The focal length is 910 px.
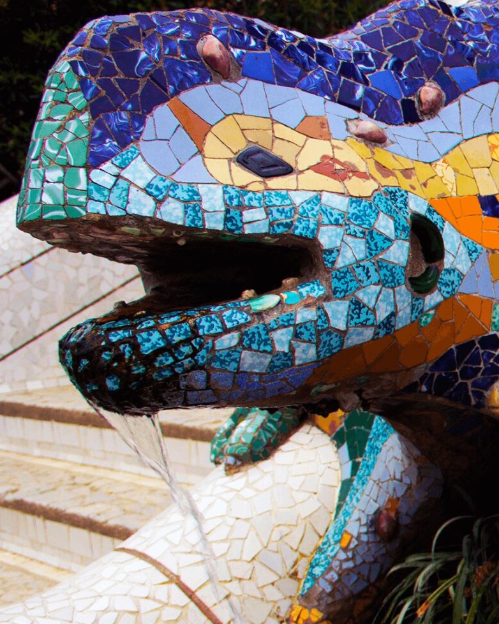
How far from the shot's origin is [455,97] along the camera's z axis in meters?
1.53

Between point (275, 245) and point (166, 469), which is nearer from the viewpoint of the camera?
point (275, 245)

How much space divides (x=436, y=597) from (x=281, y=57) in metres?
1.06

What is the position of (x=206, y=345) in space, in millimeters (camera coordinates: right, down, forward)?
(-57, 44, 1192)

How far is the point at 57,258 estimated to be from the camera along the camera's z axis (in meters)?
4.59

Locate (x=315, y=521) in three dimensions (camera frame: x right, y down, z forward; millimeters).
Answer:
(140, 445, 1921)

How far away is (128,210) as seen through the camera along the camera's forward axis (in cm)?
115

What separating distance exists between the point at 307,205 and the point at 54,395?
3.16 m

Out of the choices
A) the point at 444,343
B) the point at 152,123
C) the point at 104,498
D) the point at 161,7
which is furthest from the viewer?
the point at 161,7

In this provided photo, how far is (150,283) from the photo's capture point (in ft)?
4.61

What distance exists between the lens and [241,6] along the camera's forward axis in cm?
584

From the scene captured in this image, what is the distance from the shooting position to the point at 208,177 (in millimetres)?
1200

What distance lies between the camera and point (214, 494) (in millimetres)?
2000

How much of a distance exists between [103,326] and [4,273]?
3.42m

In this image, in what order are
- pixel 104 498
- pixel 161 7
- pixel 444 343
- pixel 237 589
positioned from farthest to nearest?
1. pixel 161 7
2. pixel 104 498
3. pixel 237 589
4. pixel 444 343

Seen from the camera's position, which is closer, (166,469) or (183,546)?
(166,469)

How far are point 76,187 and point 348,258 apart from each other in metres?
0.39

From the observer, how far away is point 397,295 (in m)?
1.33

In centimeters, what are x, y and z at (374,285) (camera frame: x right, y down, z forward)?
(18, -4, 130)

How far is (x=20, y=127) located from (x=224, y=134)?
5116mm

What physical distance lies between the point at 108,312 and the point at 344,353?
35 cm

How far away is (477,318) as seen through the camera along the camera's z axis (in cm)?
146

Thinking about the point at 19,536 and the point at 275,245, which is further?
the point at 19,536
